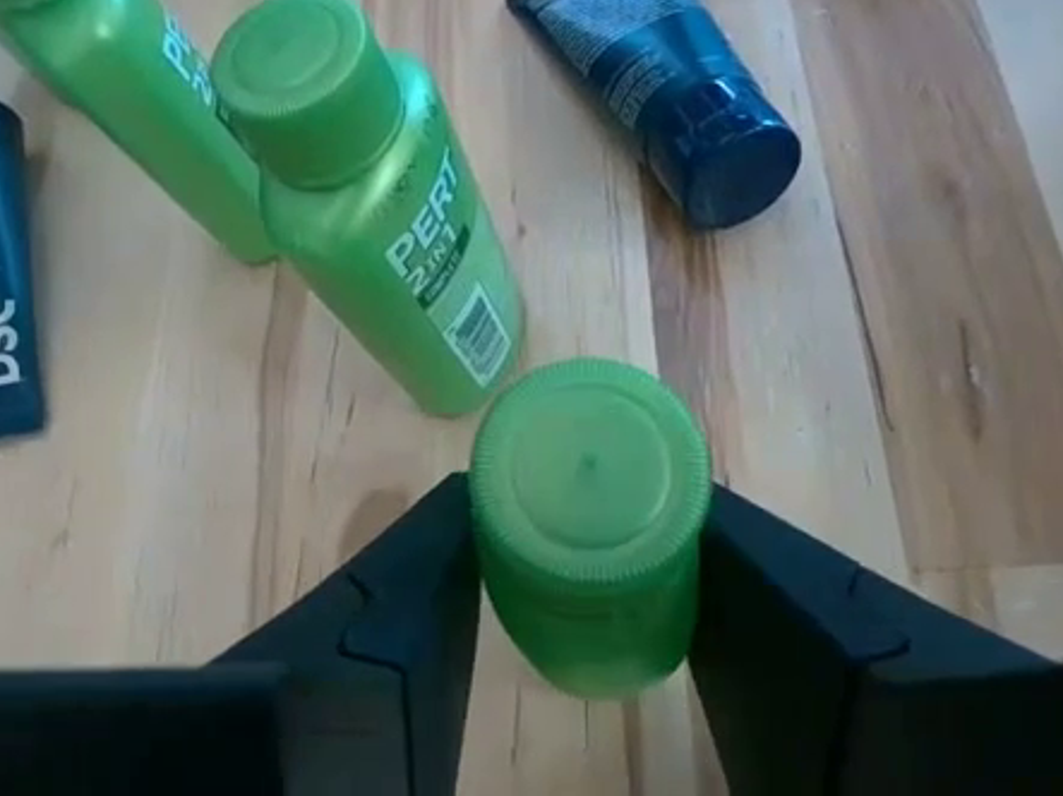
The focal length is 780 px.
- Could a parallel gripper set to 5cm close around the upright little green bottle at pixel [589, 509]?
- yes
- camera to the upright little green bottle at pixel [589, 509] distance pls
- about 79mm
